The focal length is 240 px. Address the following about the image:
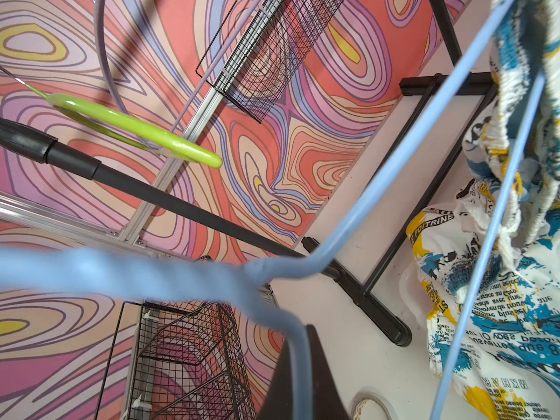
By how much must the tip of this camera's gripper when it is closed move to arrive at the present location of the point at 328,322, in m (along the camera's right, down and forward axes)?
(0.118, 0.219, 0.500)

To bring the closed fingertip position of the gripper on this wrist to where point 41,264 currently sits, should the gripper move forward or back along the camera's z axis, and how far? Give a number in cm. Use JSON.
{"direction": "back", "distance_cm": 2.5}

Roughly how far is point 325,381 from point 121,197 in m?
0.679

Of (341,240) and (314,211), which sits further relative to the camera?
(314,211)

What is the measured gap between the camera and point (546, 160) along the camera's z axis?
0.156 metres

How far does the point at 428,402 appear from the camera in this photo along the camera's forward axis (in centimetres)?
38.6

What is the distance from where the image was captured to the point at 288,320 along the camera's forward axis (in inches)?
3.09

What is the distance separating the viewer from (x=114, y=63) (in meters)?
0.508

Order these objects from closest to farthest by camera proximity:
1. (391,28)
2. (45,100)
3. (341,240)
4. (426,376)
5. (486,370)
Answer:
(341,240) → (486,370) → (426,376) → (45,100) → (391,28)

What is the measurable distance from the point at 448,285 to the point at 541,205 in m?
0.115

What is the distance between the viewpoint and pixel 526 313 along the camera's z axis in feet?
0.777

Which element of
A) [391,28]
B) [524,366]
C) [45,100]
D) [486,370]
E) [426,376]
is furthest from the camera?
[391,28]

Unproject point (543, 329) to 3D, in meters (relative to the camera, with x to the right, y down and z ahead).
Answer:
(0.277, 0.118, 0.224)

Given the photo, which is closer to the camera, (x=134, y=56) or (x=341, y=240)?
(x=341, y=240)

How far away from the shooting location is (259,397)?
53.4 centimetres

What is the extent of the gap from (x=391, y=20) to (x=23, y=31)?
0.821 metres

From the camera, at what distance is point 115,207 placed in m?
0.615

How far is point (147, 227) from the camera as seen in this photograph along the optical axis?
0.663 metres

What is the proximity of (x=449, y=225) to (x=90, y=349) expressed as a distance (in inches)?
22.65

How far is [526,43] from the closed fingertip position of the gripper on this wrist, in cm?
17.9

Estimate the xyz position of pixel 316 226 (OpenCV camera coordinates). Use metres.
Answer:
(0.126, 0.053, 0.776)

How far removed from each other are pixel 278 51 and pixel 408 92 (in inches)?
16.01

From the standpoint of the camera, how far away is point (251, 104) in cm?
62.1

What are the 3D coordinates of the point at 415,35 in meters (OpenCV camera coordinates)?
(0.415, -0.498, 0.675)

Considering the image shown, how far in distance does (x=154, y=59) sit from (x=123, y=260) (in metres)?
0.591

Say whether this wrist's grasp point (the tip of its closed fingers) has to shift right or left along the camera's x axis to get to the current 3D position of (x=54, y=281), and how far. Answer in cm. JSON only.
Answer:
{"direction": "left", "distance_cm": 7.0}

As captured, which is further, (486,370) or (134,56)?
(134,56)
